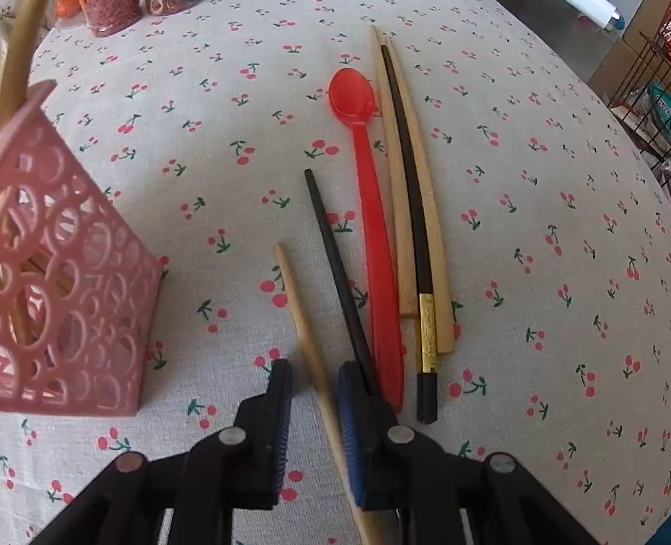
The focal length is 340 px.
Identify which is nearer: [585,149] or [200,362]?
[200,362]

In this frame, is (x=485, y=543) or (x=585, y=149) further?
(x=585, y=149)

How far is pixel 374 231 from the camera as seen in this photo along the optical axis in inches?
5.76

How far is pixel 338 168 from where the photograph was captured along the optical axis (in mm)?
164

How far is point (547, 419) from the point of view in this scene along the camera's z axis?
12.3 cm

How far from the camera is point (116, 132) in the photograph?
0.166 m

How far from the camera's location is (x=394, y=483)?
6.5 centimetres

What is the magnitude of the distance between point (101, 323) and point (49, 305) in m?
0.028

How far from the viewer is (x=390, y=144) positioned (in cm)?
16.7

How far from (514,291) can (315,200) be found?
0.343 ft

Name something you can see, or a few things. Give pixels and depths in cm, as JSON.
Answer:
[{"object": "pink perforated utensil holder", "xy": [27, 294], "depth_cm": 5.3}, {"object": "black gold-banded chopstick", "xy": [416, 228], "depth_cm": 14.9}, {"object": "red spoon", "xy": [372, 217], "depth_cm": 14.9}, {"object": "wooden chopstick", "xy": [311, 349], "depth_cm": 12.8}]

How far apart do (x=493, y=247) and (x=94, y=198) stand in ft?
0.550

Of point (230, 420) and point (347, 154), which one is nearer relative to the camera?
point (230, 420)

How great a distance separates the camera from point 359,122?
17.1cm

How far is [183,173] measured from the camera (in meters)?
0.157

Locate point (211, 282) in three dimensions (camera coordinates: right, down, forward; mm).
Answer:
(-53, 4, 136)

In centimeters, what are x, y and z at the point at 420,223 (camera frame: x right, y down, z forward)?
(3.9, -2.3, 15.1)

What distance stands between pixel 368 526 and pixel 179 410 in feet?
0.287
